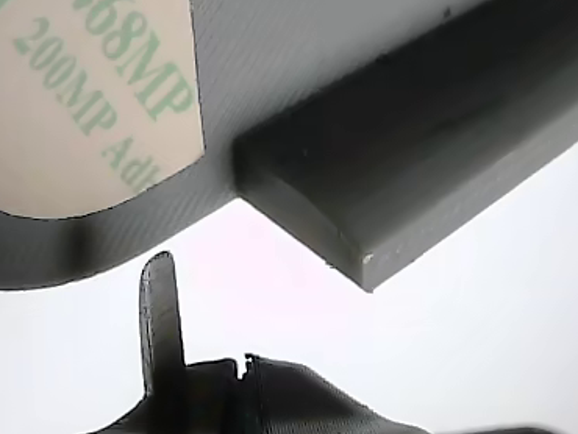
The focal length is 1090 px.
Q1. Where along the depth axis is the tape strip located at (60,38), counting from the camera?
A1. about 9.5 cm

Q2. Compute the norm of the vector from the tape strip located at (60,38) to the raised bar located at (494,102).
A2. about 5.6 cm

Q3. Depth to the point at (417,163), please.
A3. about 12.0 cm

